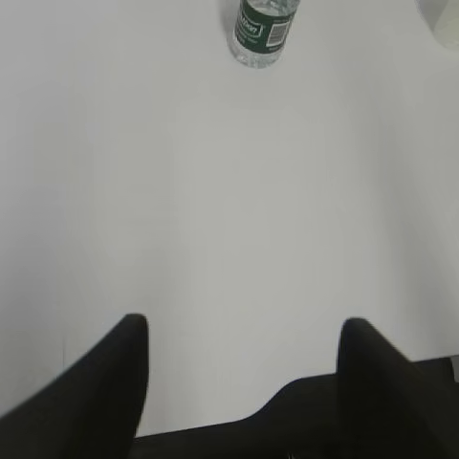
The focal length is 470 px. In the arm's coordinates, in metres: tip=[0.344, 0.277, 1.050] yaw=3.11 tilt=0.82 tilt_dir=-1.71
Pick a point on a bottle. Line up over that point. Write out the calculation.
Bottle: pixel (262, 31)
Going straight down, the gripper lands at: (200, 404)
Offset right in the picture: about 0.041 m
Offset up in the picture: about 0.338 m
Picture right, in the arm's axes = (cos(yaw), sin(yaw)) = (cos(3.11), sin(3.11)) = (-1.000, 0.032)
Picture up, in the arm's axes = (-sin(yaw), cos(yaw)) = (-0.032, -1.000)
Move = offset right * picture right + offset up * picture up = 0.041 * (-1.000, 0.032) + 0.338 * (-0.032, -1.000) = (-0.052, -0.337) m
Goal = tip + move = (0.344, 0.277) + (-0.052, -0.337) = (0.292, -0.060) m
Length of the move = sqrt((-0.052)^2 + (-0.337)^2) = 0.341 m
Lined up already (within 0.02 m)? 0.341 >= 0.02, so no
